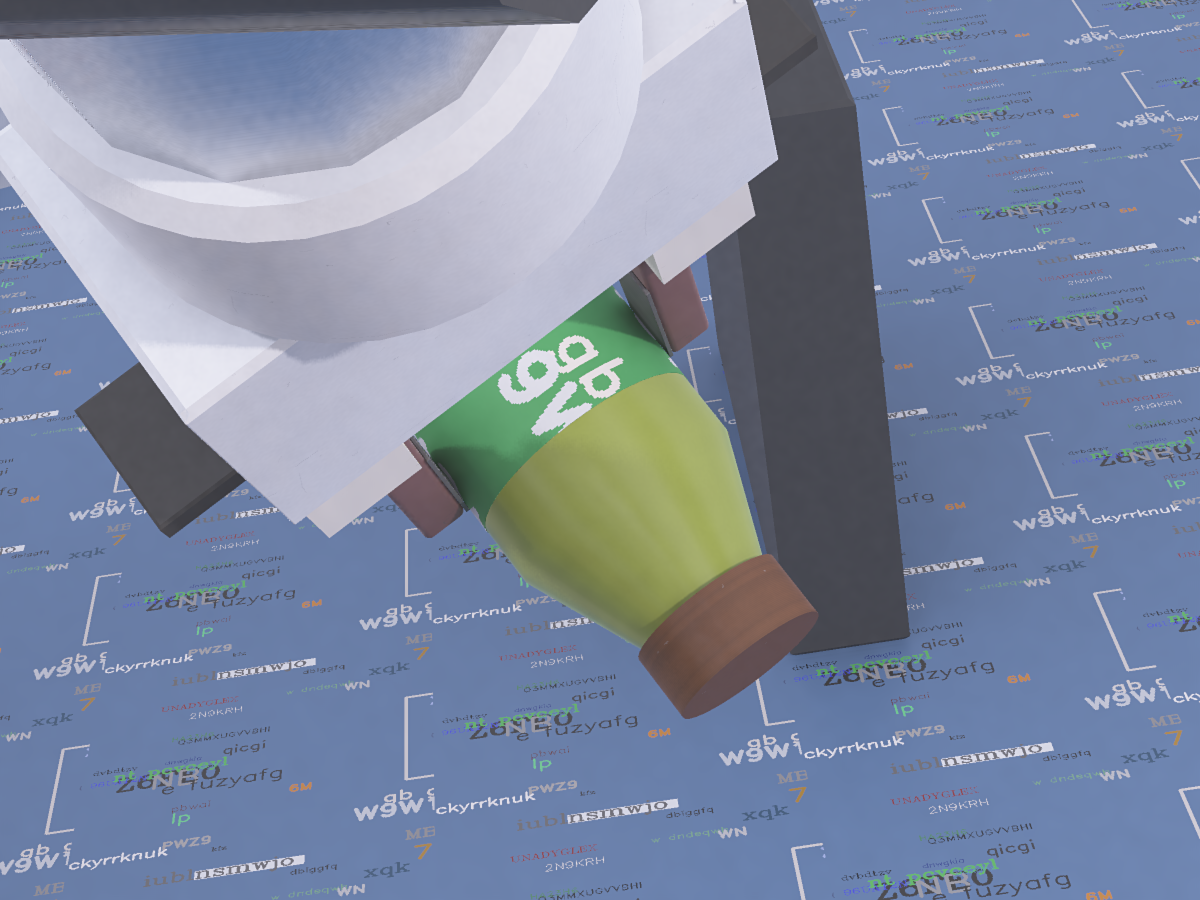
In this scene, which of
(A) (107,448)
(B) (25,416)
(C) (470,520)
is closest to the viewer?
(A) (107,448)

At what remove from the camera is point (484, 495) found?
0.490 m

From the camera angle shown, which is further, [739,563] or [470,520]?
[470,520]

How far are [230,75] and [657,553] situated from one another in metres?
0.220

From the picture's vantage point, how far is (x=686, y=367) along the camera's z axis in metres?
2.457

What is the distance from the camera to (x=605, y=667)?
2.036 meters

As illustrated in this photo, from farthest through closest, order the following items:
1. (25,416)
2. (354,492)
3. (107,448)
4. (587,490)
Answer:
1. (25,416)
2. (587,490)
3. (354,492)
4. (107,448)

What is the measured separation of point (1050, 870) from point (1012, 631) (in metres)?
0.285

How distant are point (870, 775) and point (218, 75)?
5.363 ft

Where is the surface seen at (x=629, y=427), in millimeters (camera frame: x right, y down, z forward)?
(5, -4, 480)

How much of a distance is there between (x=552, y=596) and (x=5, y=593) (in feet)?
6.014

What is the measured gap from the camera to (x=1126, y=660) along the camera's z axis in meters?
1.949

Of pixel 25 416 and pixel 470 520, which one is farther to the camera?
pixel 25 416

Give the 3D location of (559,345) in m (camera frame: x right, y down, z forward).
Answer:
(-0.007, -0.018, 0.485)

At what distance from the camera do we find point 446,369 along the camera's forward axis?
38.2 centimetres

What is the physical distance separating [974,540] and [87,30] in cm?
191.3

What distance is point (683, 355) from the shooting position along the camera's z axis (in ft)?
8.134

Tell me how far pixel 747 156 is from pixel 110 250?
94mm

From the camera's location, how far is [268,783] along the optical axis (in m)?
1.962

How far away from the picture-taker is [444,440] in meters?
0.493

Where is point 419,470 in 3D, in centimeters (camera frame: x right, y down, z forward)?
(-3.0, 0.3, 46.7)

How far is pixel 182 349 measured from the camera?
1.120ft

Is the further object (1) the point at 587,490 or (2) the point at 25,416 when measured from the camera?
(2) the point at 25,416
